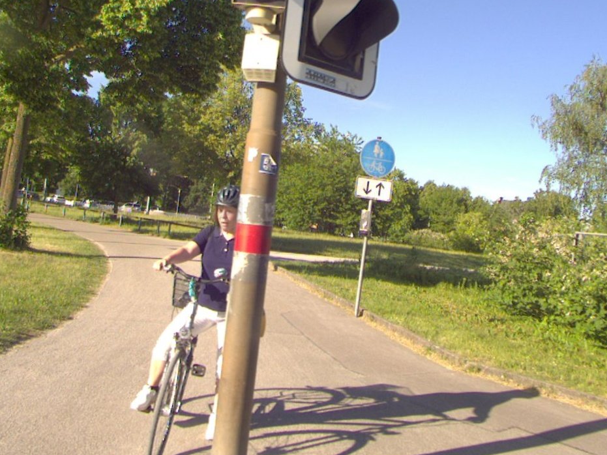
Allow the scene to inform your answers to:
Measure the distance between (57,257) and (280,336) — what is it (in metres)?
7.88

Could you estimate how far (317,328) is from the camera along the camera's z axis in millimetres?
9163

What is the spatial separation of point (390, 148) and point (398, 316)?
263 cm

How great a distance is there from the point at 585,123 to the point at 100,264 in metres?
27.1

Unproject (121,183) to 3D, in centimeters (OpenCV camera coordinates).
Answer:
(-998, -231, 3494)

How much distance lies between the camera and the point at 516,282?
14151 millimetres

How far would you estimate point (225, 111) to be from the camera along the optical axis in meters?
24.7

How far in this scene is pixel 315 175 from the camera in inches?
2298

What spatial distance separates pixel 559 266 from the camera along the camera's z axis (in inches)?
513

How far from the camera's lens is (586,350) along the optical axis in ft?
33.5

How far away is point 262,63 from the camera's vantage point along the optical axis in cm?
329

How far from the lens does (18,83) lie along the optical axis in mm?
12318

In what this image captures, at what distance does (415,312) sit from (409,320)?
1301 mm

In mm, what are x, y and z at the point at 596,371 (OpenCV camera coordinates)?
(3598, 1704, 8025)

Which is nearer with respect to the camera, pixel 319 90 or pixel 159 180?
pixel 319 90

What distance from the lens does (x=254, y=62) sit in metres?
3.30

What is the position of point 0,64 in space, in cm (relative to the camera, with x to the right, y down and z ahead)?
(-540, -279, 1129)

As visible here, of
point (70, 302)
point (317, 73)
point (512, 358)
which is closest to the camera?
point (317, 73)

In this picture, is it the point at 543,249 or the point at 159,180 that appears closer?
the point at 543,249

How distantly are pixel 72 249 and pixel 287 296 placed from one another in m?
7.24

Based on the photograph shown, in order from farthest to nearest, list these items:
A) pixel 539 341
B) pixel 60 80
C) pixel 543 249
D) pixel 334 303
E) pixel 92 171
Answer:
pixel 92 171 > pixel 543 249 > pixel 60 80 > pixel 334 303 > pixel 539 341

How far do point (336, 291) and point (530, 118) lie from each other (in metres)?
24.1

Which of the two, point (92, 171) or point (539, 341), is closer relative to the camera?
point (539, 341)
